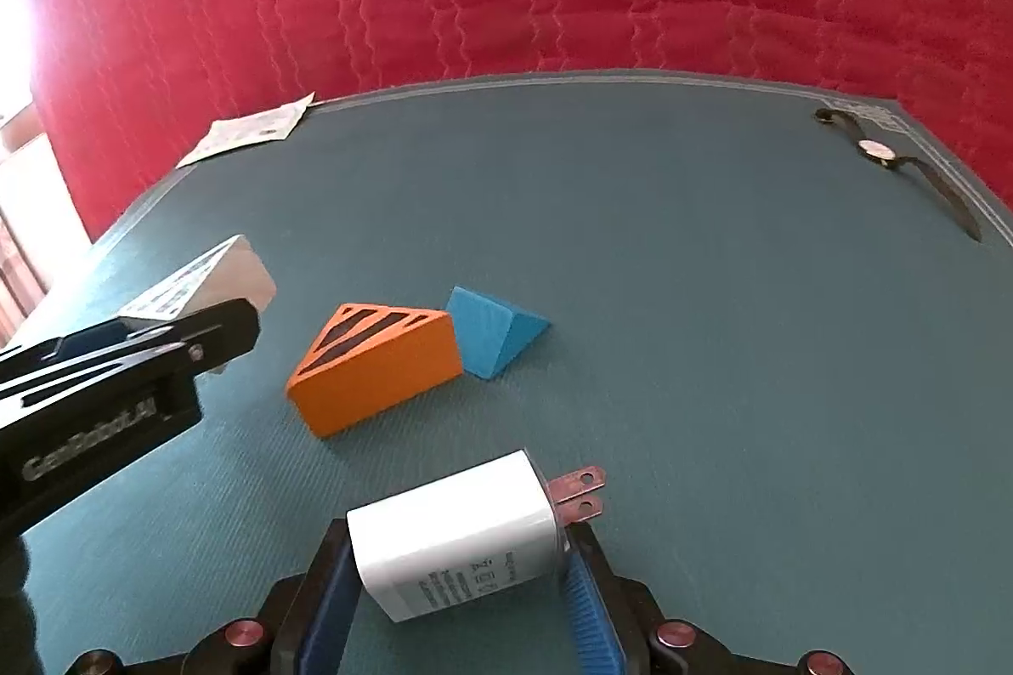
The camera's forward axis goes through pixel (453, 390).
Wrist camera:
**Question:** Give the 3D coordinates of the white charger relative to the camera origin, in mm, with the axis convention x forward, y left, z up.
**Answer:** (106, -2, -28)

